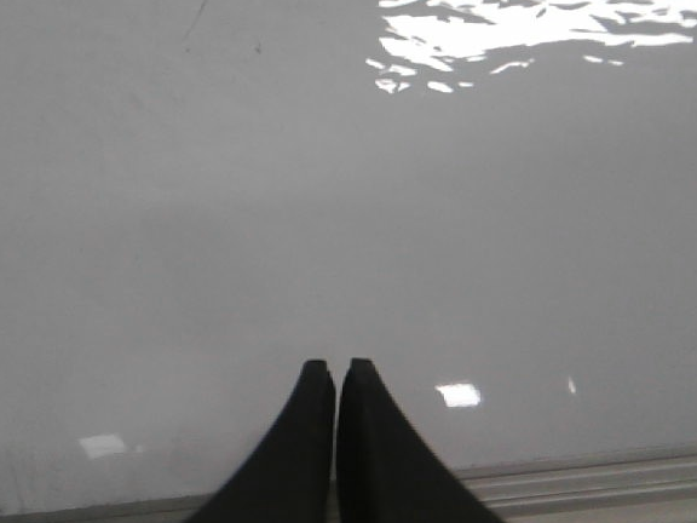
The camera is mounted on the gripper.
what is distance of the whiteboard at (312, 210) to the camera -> 15.9 cm
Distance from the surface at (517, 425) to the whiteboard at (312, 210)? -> 7.4 cm
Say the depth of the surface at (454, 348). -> 15.2 cm
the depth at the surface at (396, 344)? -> 15.3 cm
